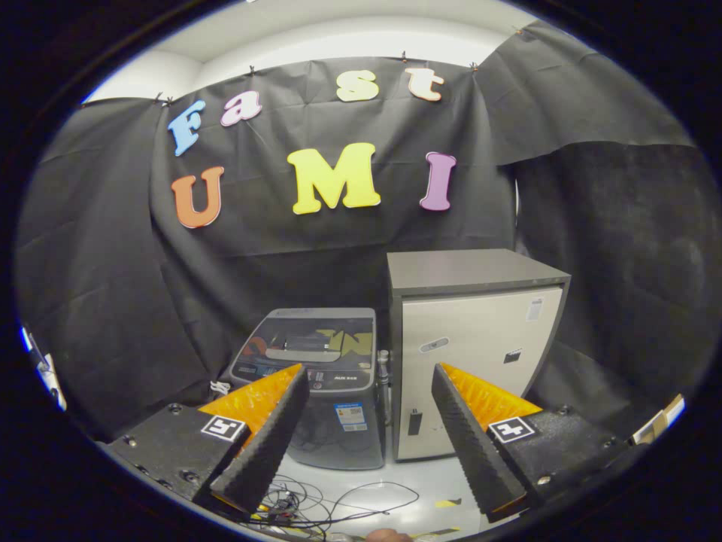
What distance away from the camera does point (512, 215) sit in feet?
3.147

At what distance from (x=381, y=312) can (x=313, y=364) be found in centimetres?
56.6

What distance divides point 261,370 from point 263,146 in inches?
38.17

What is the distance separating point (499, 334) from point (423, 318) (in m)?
0.177

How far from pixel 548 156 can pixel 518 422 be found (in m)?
1.073

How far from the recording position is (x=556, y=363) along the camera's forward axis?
75.5 centimetres

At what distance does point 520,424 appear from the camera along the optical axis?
0.059 meters

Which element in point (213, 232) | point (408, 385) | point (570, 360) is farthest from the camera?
point (213, 232)

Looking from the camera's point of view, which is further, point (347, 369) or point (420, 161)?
point (420, 161)

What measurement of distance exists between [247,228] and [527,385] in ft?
4.007

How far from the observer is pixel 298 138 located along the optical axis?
84.2 cm

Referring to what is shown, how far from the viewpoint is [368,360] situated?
578mm

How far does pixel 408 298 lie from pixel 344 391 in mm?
285

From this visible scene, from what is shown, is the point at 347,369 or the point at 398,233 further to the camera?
the point at 398,233

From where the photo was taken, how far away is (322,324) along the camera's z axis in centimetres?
72.9

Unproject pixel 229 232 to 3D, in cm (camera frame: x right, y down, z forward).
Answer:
(-60.2, -19.8, 97.2)

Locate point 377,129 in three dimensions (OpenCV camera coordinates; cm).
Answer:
(6.0, -68.5, 85.1)

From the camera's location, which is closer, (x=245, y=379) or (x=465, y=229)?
(x=245, y=379)

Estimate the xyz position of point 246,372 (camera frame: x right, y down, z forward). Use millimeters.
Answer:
(-301, 296, 522)

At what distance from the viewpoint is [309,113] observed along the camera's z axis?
81.0cm

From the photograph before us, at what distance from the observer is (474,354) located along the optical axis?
1.404ft

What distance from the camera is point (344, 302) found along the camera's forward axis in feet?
3.544

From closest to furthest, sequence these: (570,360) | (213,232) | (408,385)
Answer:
(408,385), (570,360), (213,232)
